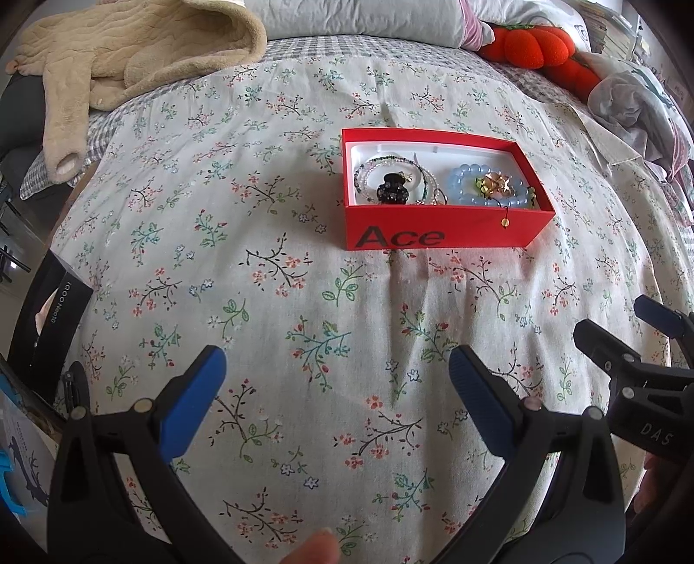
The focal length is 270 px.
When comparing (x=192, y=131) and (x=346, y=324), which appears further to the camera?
(x=192, y=131)

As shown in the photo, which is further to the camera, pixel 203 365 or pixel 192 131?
pixel 192 131

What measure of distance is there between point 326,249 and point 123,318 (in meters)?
0.201

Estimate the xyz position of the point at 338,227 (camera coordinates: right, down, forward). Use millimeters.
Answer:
(2, -40, 231)

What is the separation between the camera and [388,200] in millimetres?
185

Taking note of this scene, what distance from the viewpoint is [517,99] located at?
0.326 m

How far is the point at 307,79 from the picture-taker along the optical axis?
33.7 cm

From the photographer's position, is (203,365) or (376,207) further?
(376,207)

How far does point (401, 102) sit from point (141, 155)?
1.397 ft

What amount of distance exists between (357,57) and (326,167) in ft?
0.879

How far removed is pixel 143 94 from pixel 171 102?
7.03 inches

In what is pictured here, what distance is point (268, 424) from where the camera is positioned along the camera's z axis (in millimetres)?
155

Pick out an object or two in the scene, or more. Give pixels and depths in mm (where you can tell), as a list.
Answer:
- red box (433,228): 189 mm
- blue bead bracelet (466,180)
- beige fleece garment (129,52)
- cord (504,221)
- black phone box (47,316)

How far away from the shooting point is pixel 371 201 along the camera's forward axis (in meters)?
0.190

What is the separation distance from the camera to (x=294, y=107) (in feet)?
1.129

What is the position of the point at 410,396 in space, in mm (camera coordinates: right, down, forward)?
(52, 85, 165)

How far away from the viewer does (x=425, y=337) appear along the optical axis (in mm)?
183

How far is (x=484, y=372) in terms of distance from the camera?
0.267 ft
